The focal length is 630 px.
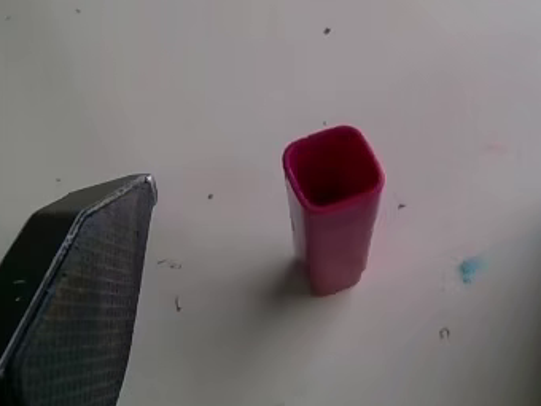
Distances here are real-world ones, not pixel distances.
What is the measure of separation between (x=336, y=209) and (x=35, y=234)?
0.036 meters

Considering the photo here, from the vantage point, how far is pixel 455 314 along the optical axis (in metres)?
0.099

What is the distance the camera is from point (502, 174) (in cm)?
10.8

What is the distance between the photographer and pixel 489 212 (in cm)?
10.6

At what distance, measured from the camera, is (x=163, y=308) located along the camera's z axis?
10.1 cm

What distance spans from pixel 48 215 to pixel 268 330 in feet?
0.130

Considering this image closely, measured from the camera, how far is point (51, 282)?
0.067 meters

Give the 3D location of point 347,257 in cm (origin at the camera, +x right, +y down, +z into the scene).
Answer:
(1.1, 0.7, 8.7)

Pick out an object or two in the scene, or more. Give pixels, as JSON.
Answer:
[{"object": "cap", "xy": [334, 201]}]

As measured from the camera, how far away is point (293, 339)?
0.322 ft

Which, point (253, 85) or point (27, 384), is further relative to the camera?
point (253, 85)

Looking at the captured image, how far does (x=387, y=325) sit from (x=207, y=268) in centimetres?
3.0

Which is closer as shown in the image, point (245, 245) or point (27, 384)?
point (27, 384)

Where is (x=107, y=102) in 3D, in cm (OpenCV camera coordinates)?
(-3.2, -2.0, 12.1)

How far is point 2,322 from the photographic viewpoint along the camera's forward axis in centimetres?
6.2

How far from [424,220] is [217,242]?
0.114 feet

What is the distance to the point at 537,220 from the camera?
105mm
